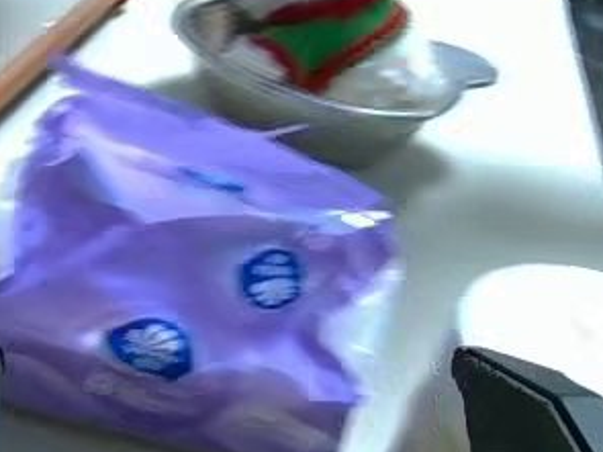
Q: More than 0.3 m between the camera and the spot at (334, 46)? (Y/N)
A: Y
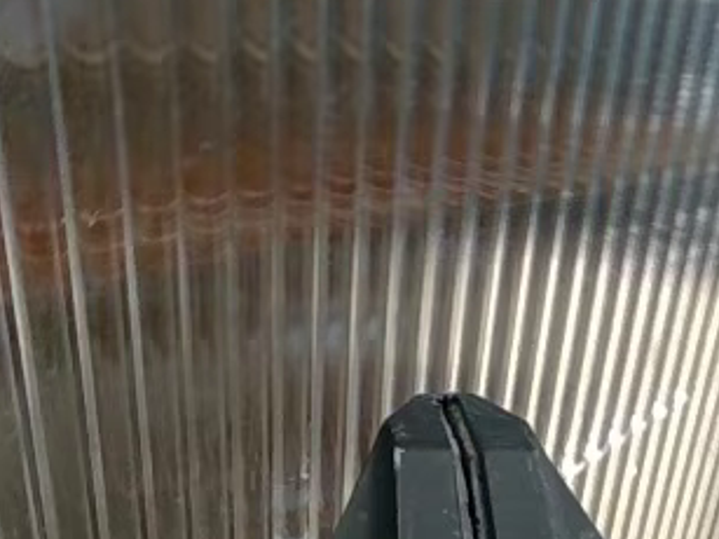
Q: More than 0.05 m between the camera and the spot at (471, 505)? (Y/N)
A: Y
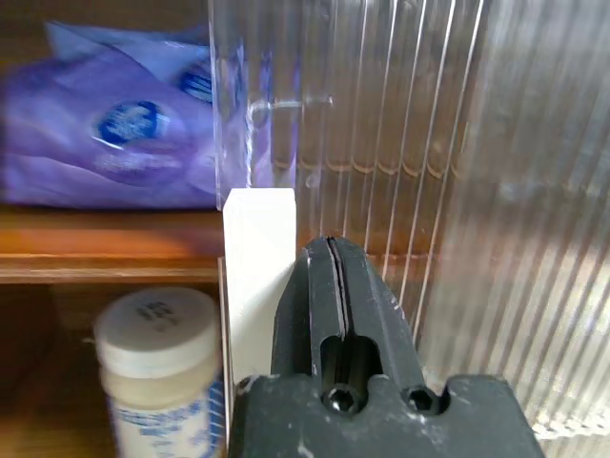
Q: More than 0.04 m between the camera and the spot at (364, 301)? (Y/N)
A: Y
